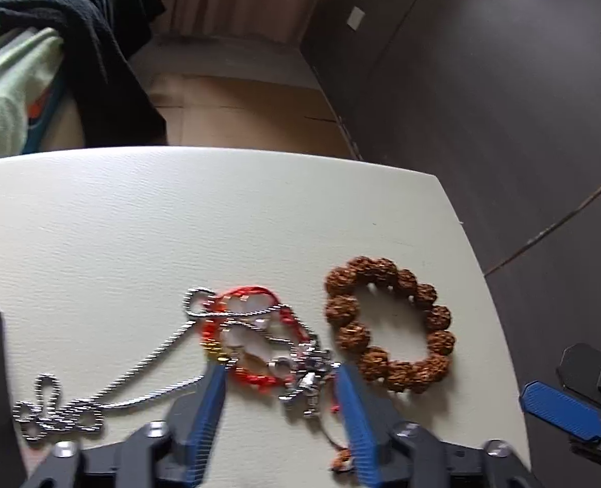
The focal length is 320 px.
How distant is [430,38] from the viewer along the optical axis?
68.5 cm

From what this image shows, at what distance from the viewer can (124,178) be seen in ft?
0.606

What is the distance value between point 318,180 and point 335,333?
0.388 feet

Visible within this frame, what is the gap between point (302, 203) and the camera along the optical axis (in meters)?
0.222

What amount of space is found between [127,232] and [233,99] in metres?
0.994

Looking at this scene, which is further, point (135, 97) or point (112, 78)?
point (135, 97)

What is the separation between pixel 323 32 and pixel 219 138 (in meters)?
0.811

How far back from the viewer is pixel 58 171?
0.169 m

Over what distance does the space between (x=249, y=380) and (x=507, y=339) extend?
0.596 m

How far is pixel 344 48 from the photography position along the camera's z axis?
3.521ft

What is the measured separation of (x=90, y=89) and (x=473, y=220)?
82.9cm

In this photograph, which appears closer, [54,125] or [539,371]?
[54,125]

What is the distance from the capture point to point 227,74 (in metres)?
1.102

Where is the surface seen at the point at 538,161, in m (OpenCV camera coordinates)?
(0.453, -0.175, 0.467)

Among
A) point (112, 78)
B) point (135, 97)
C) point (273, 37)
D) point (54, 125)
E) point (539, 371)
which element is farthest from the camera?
point (273, 37)

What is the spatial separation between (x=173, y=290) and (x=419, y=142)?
0.783 metres

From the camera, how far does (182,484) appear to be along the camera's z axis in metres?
0.055

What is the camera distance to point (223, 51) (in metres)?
1.210

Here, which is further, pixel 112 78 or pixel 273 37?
pixel 273 37

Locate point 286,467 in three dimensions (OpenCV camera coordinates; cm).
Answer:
(-0.5, 10.9, 12.8)

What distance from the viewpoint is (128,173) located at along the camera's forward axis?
0.616 feet

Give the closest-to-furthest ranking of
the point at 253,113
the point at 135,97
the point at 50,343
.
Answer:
the point at 50,343 → the point at 135,97 → the point at 253,113

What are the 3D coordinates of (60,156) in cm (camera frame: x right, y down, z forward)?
(-17.0, -7.1, 17.6)
